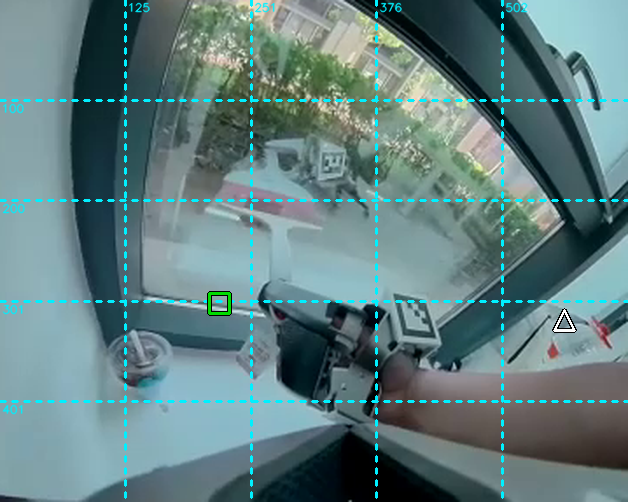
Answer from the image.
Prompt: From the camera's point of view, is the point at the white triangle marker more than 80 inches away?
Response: No

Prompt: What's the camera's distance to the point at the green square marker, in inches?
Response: Around 23.2 inches

